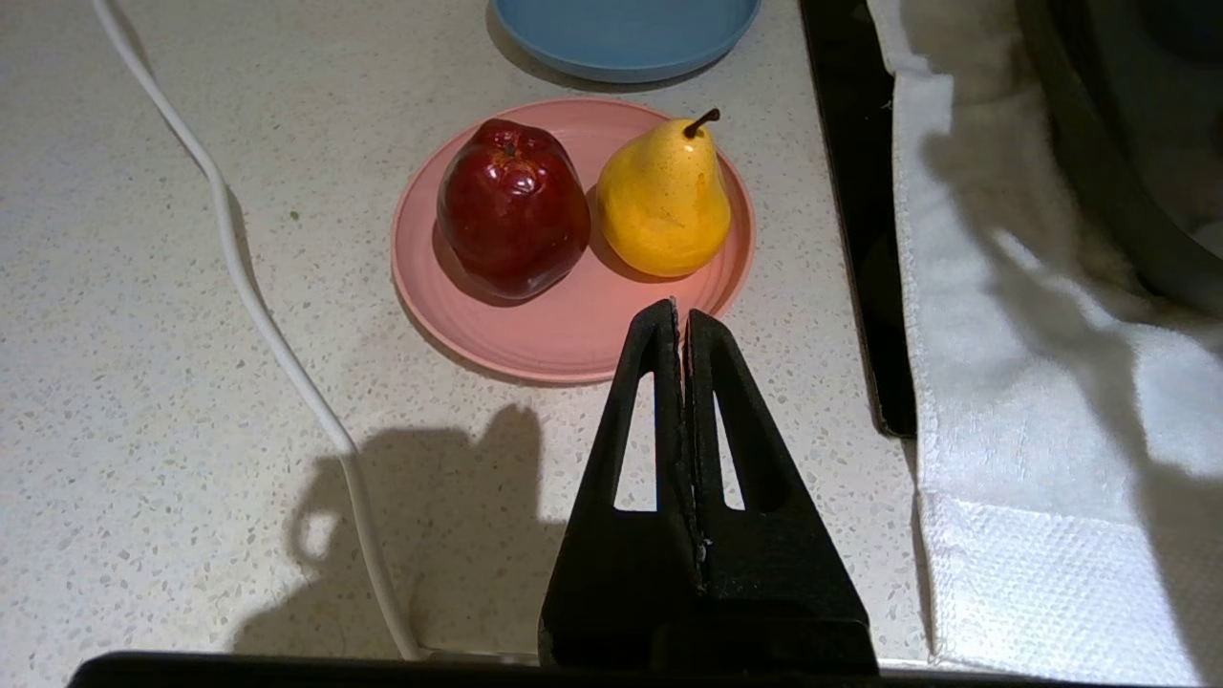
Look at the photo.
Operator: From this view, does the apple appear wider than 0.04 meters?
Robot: Yes
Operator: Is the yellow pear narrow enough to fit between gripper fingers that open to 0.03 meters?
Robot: No
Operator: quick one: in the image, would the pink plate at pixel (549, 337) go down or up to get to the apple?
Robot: Up
